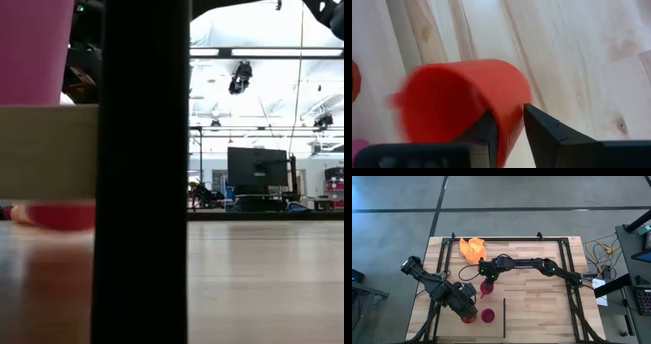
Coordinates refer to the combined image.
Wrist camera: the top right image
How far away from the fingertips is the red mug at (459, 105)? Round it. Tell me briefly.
0.05 m away.
